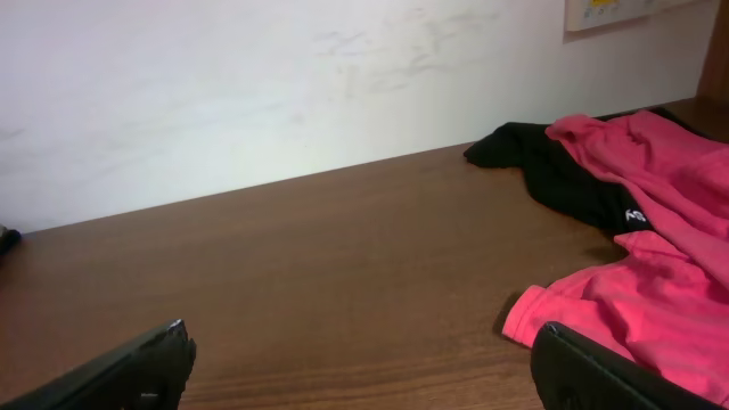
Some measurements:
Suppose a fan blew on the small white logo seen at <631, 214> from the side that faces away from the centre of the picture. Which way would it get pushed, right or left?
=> Left.
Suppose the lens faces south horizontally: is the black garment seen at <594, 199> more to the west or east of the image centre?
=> West.
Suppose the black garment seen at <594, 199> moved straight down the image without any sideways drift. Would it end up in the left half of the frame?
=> No.
